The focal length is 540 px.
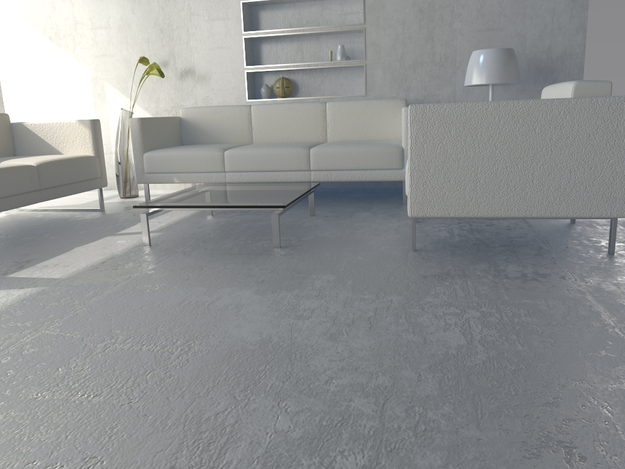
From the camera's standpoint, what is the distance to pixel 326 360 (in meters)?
1.29

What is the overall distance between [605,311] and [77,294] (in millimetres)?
1662

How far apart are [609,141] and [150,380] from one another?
5.69 ft

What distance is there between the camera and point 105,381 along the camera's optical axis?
1226 millimetres

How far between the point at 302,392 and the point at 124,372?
0.44 meters

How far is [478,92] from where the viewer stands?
388 centimetres

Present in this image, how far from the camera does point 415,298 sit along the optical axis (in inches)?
66.3

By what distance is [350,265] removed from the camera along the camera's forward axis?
6.82 feet

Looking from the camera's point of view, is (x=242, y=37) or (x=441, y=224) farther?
(x=242, y=37)

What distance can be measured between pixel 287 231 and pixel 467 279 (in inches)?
43.8

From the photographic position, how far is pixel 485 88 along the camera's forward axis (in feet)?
12.7

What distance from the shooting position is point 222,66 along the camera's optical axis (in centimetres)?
422

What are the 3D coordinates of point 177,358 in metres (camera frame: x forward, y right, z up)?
(1.33, -0.33, -0.30)

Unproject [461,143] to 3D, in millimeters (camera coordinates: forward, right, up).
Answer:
(2048, 562, 345)

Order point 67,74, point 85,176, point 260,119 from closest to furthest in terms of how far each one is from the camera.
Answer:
point 85,176
point 260,119
point 67,74

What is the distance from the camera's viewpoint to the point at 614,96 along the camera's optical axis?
6.27 feet

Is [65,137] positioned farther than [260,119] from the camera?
No

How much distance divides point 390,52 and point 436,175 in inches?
84.6

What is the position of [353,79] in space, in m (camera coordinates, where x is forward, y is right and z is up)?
(4.24, 0.32, 1.22)

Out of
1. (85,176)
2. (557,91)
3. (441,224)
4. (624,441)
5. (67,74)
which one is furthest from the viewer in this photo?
(67,74)

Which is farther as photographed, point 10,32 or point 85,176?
point 10,32

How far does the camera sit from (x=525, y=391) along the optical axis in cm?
111

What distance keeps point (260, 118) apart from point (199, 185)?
105 centimetres
